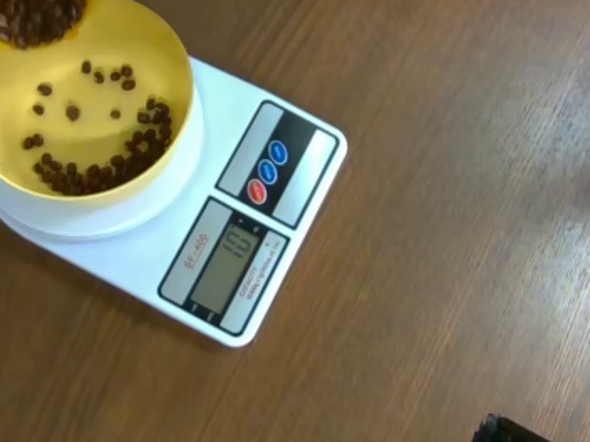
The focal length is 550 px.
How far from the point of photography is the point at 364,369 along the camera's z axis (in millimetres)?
329

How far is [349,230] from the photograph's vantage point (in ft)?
1.160

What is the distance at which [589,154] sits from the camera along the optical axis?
386 mm

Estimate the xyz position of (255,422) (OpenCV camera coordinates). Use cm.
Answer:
(-2.3, 11.8, 31.2)

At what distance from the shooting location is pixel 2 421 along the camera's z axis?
0.972ft

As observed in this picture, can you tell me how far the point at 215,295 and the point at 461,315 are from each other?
0.497 ft

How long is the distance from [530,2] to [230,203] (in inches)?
10.50

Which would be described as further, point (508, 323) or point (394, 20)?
point (394, 20)

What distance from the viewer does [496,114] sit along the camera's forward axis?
1.275ft

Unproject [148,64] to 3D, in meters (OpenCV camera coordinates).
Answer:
(-0.087, -0.093, 0.319)

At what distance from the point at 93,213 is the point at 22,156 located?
0.054 metres

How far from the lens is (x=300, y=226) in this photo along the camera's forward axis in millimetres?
336

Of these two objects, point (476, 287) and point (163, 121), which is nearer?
point (163, 121)

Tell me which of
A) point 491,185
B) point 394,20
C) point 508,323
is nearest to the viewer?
point 508,323

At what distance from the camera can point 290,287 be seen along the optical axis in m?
0.339

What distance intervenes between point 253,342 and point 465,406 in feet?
0.425

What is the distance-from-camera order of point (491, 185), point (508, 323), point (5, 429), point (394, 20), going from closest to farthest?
point (5, 429), point (508, 323), point (491, 185), point (394, 20)

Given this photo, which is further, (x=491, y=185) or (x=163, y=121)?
(x=491, y=185)

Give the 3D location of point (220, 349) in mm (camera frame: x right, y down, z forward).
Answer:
(-45, 77, 323)

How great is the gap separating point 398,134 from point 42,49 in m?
0.229

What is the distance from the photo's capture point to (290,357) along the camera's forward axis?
326 mm

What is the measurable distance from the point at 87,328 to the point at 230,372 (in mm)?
91

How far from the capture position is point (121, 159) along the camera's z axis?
309 mm
